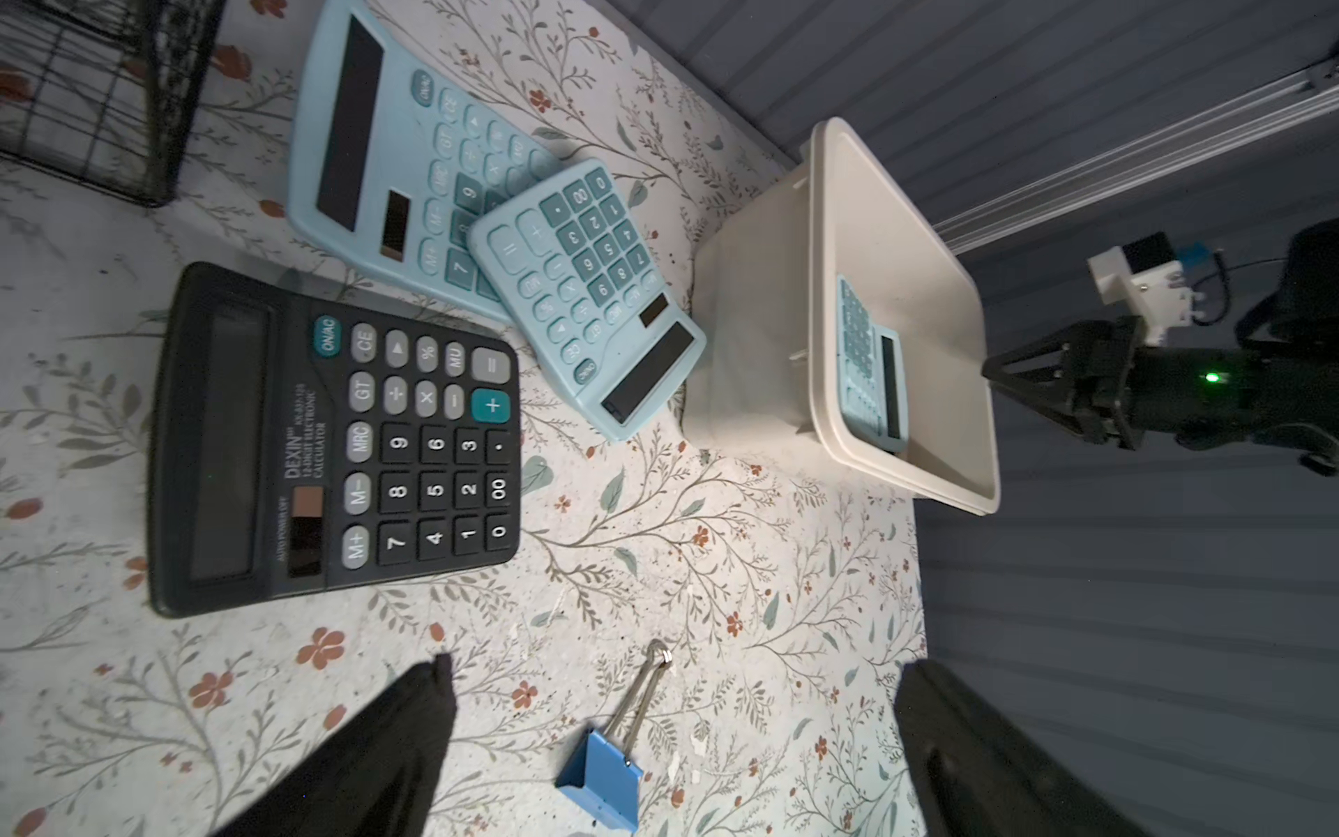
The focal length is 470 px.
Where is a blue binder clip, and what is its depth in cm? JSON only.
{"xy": [602, 777], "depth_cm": 26.8}
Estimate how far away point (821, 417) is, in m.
0.25
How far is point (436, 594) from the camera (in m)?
0.24
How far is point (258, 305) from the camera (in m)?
0.19
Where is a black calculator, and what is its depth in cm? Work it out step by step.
Pixel: (337, 463)
Endpoints: (334, 303), (334, 588)
Apparent span = 588 - 303 = 285 px
Actual span ≈ 11.6 cm
Distance = focal length · actual span / apparent span = 470 · 11.6 / 285 = 19.1 cm
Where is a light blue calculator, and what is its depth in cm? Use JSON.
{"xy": [872, 390], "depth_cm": 40.0}
